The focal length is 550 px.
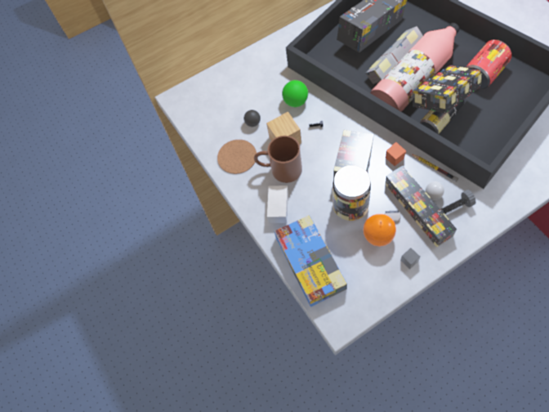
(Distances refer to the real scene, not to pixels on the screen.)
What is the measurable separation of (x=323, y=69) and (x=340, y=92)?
0.073m

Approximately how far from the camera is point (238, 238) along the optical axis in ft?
7.296

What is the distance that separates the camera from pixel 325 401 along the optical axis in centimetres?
190.4

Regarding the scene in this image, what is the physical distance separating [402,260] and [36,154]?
6.286 ft

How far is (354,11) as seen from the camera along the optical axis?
4.567 ft

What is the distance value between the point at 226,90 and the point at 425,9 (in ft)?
1.962

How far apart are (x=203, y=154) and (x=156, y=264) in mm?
963

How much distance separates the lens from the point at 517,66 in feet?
4.556

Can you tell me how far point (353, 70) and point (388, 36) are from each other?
0.153m

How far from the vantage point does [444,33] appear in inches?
53.34

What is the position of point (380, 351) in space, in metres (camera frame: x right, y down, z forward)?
(0.382, 0.526, 1.960)

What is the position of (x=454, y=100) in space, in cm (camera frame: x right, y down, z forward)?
(40.7, -23.9, 121.6)

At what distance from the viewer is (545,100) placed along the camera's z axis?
4.097 ft

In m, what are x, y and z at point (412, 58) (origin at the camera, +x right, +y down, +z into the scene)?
(0.337, -0.361, 1.324)

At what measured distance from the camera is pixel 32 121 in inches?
102.36

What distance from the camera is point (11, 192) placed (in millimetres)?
2433

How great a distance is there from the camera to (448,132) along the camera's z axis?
4.326ft

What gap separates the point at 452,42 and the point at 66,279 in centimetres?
168.2
